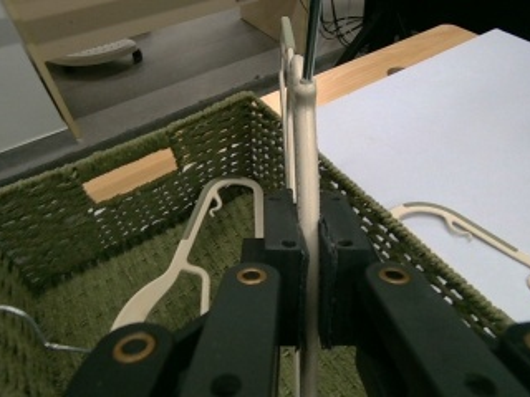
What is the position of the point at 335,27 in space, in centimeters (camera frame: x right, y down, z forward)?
(37.1, -90.3, 188.5)

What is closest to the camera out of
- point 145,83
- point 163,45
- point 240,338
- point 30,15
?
point 240,338

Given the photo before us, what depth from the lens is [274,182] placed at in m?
0.380

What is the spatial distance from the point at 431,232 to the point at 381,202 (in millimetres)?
61

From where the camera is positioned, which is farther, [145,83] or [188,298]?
[145,83]

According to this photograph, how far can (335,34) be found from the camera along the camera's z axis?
6.232 ft

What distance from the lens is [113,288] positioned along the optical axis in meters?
0.336

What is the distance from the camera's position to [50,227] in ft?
1.002

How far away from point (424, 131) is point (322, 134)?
0.143m

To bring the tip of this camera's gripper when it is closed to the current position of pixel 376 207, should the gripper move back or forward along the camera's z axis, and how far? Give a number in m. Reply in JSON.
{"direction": "forward", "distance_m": 0.138}

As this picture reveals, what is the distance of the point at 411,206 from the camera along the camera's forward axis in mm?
397

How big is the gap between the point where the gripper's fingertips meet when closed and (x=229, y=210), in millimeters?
284

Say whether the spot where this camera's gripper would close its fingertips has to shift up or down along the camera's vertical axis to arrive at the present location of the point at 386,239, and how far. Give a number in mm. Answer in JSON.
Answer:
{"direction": "down", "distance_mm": 21}

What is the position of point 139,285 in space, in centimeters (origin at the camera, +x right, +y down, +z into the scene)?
(-11.7, 8.1, 33.6)

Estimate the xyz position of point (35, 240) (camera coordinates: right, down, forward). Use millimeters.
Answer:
(-196, 36, 305)

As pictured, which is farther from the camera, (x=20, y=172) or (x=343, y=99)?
(x=20, y=172)

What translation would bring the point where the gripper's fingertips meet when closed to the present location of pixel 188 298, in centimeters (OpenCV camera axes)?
(-8.0, 8.4, 21.6)

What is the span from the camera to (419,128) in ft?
1.636

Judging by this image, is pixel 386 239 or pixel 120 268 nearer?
pixel 386 239

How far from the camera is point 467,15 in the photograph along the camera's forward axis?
1242mm

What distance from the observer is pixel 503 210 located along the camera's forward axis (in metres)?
0.401

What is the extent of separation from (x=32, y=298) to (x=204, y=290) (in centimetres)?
16.0

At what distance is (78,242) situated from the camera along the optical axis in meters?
0.333

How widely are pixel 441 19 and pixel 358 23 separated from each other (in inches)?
28.05

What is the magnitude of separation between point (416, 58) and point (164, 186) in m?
0.544

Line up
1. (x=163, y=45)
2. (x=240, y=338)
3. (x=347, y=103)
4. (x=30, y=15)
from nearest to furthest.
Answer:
1. (x=240, y=338)
2. (x=347, y=103)
3. (x=30, y=15)
4. (x=163, y=45)

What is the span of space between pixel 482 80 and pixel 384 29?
3.793 feet
